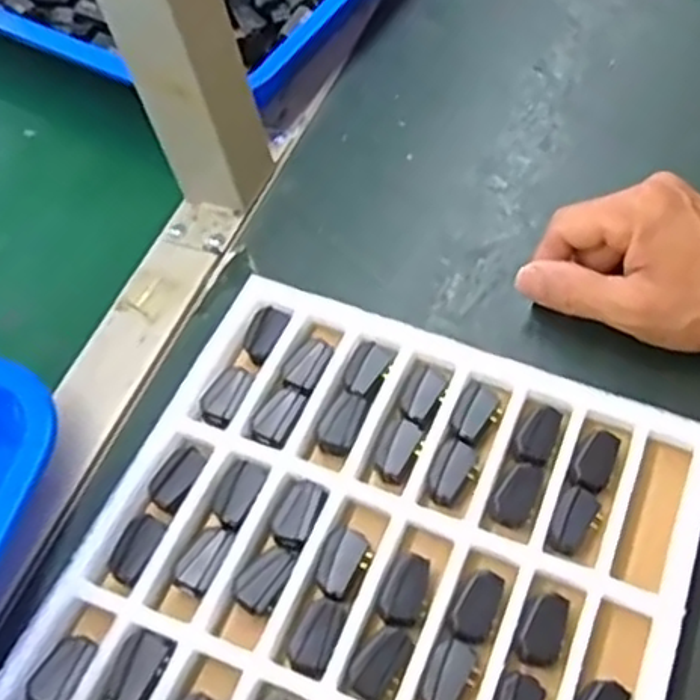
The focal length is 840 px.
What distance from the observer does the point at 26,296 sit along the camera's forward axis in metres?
0.505

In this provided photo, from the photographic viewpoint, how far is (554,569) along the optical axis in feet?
1.194

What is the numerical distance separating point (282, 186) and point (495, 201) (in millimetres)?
129

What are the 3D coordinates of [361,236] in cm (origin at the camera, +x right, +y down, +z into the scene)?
(0.8, -6.7, 48.9)

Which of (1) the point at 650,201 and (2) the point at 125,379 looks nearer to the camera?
(1) the point at 650,201

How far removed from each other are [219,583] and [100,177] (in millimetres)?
281

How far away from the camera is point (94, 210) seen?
0.529 m

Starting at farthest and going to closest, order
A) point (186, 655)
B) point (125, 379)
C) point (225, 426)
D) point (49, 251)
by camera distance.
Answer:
point (49, 251) → point (125, 379) → point (225, 426) → point (186, 655)

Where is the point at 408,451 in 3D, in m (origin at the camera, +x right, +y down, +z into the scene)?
(0.028, 0.047, 0.400)

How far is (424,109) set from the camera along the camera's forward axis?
533mm

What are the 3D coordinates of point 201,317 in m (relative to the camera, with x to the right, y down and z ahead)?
(-0.078, -0.019, 0.473)

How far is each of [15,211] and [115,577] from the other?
9.72 inches

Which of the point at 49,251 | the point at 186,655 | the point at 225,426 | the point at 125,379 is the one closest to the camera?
the point at 186,655

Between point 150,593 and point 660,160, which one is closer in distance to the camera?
point 150,593

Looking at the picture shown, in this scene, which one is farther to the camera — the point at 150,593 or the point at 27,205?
the point at 27,205

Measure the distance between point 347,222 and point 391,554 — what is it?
0.200 m

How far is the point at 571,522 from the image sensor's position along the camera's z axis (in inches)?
14.76

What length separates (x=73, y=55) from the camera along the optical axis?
0.537m

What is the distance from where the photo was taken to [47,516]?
1.416ft

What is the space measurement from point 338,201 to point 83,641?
0.862 ft

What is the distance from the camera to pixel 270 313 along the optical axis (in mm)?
450

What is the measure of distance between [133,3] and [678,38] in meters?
0.359

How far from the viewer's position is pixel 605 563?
35.9 centimetres
